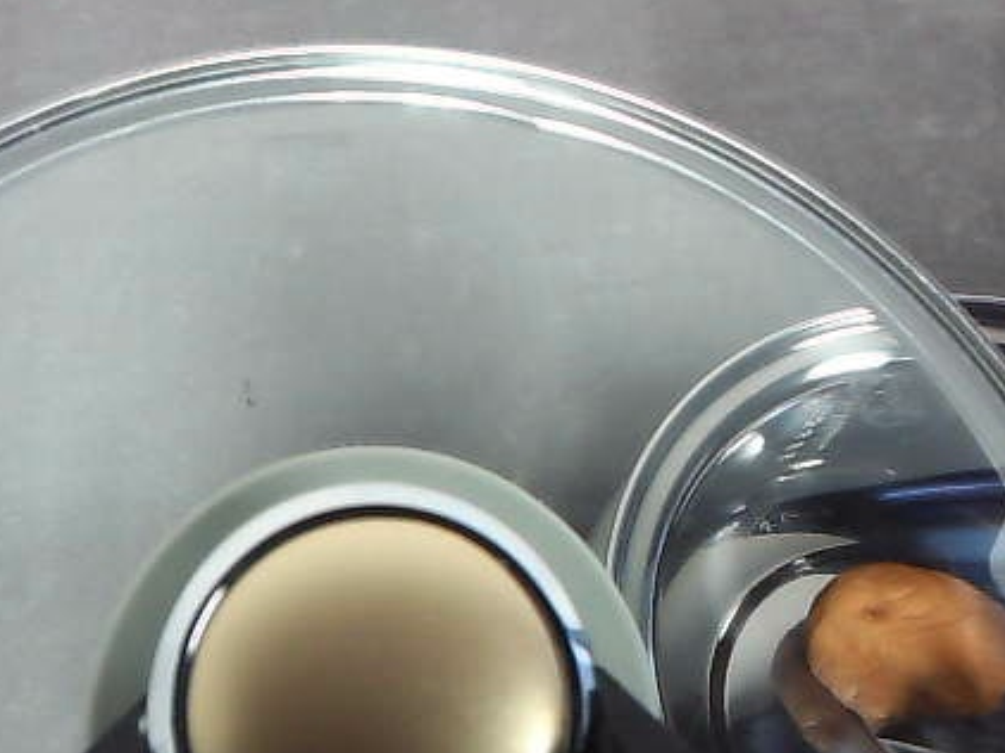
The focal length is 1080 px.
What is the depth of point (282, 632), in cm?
10.6
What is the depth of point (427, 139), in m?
0.577
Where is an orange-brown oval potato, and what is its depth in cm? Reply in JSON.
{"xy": [906, 639], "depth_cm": 38.3}
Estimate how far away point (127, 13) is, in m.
0.632
